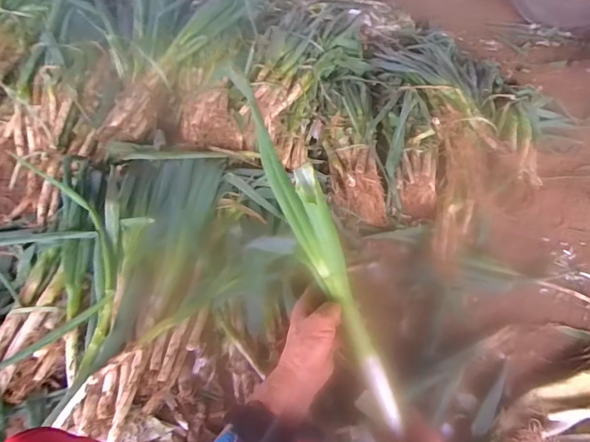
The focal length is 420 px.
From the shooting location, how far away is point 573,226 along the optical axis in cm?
140.3

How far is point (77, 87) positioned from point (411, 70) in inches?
59.72

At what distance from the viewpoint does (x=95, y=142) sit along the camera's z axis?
1.681 meters

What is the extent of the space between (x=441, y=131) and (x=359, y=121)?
0.342 meters

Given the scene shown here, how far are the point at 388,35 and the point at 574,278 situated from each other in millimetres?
2003

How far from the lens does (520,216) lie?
1.412m

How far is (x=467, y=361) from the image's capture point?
100.7 cm

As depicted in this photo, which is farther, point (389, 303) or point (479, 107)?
point (479, 107)

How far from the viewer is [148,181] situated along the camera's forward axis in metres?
1.344

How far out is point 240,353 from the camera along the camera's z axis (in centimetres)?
96.6

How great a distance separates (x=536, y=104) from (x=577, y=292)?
3.659ft

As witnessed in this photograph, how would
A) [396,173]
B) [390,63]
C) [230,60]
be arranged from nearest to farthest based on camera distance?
1. [396,173]
2. [230,60]
3. [390,63]

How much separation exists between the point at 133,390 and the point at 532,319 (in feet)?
3.367

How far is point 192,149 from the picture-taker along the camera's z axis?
4.938ft

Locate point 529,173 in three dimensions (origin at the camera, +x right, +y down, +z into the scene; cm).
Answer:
(92.3, -18.7, 153.1)

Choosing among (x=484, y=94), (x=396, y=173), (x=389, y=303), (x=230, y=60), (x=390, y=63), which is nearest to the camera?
(x=389, y=303)

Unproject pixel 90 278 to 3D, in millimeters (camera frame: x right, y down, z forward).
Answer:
(-504, 147, 1114)

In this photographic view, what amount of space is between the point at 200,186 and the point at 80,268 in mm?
383

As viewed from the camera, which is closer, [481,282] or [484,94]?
[481,282]

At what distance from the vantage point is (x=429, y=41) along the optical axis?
2.376 meters

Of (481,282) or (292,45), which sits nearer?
(481,282)

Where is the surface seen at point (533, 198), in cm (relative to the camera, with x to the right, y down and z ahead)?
(87.9, -8.4, 143.4)

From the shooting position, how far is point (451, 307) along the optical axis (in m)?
1.168
